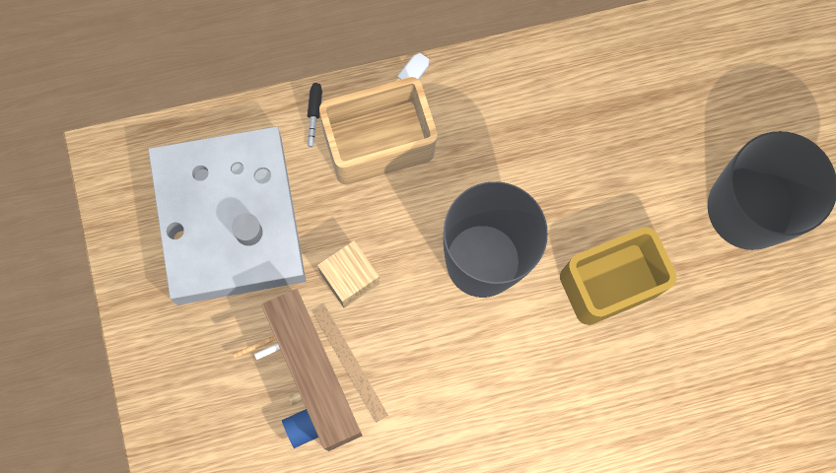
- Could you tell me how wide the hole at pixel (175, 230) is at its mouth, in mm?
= 16
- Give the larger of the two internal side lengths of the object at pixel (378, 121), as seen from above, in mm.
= 85
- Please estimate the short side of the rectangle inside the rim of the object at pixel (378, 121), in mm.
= 55
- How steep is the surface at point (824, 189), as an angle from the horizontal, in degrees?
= 87
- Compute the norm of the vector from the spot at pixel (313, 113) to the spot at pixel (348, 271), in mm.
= 166
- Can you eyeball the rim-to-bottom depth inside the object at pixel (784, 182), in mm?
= 91
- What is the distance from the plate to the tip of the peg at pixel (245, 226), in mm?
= 23
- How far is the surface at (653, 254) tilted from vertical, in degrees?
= 0
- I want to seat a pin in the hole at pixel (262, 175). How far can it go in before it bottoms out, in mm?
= 6
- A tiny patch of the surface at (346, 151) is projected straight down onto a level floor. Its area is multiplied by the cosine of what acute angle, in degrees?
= 0
